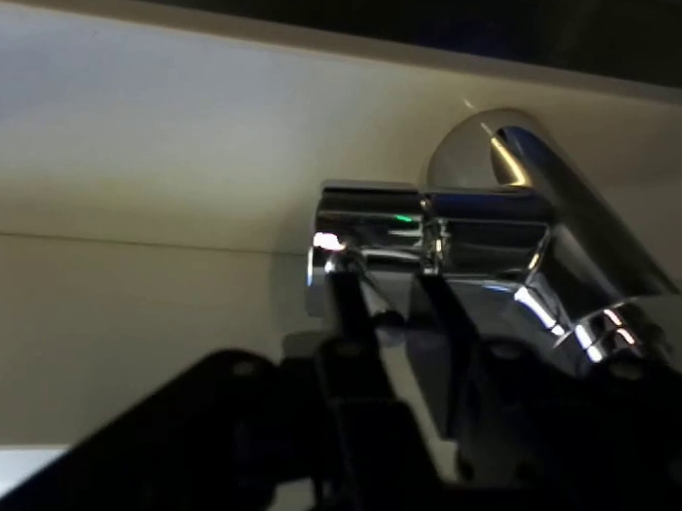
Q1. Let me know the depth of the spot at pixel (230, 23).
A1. I'd say 25.5 centimetres.

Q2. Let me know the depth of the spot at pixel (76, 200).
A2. I'd say 27.5 centimetres.

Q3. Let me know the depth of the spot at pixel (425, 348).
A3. I'd say 16.6 centimetres.

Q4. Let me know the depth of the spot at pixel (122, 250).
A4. I'd say 29.3 centimetres.

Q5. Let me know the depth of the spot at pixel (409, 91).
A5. I'd say 28.7 centimetres.

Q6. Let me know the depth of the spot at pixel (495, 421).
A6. I'd say 12.2 centimetres.

